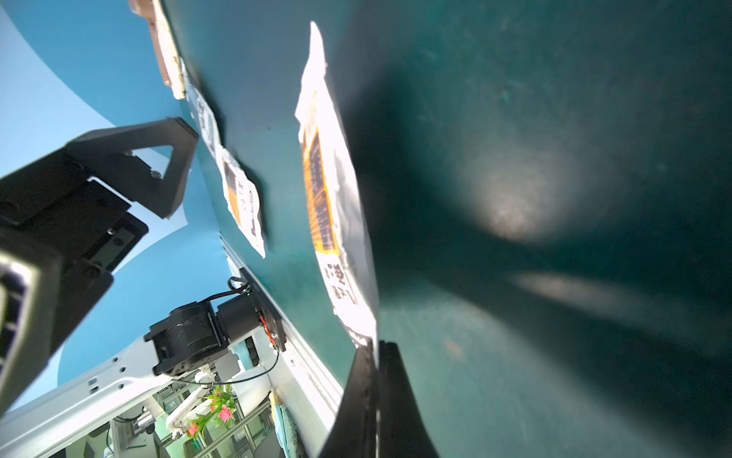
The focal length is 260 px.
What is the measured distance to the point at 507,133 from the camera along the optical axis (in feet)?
0.240

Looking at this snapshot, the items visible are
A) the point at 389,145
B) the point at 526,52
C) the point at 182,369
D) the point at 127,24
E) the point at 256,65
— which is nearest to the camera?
the point at 526,52

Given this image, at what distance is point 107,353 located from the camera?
61.1 cm

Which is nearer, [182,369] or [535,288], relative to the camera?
[535,288]

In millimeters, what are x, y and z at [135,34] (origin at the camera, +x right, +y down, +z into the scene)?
(-457, -338, 504)

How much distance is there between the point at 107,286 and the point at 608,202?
237mm

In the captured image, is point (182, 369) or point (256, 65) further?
point (182, 369)

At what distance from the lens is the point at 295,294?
28.4 cm

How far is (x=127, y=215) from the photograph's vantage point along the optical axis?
0.180m

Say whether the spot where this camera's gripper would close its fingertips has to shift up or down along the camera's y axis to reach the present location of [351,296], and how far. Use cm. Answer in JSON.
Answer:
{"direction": "up", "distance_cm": 2.5}

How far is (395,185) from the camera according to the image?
0.114m

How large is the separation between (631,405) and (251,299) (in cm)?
47.2

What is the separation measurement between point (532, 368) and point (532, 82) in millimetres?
85

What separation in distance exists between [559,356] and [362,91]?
0.115 meters

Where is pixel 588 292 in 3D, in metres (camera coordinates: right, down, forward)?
(0.060, 0.019, 0.069)

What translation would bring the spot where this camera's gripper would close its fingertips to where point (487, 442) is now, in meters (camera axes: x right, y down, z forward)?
(0.050, 0.044, 0.022)

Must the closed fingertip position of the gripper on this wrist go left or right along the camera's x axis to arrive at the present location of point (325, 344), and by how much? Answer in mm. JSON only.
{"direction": "left", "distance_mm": 45}

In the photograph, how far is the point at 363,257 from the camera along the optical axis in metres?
0.084

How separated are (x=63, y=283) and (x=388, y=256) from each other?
0.177 m

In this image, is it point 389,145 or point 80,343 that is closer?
point 389,145

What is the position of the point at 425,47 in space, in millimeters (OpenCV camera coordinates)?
(20, -52, 84)

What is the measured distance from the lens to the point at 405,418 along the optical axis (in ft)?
0.204

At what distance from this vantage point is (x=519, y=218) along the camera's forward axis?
0.254 ft

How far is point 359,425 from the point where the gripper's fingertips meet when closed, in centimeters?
3.5

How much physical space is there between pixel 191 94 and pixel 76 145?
0.235 metres

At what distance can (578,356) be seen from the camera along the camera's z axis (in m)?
0.076

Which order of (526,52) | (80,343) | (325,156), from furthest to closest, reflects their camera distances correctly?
1. (80,343)
2. (325,156)
3. (526,52)
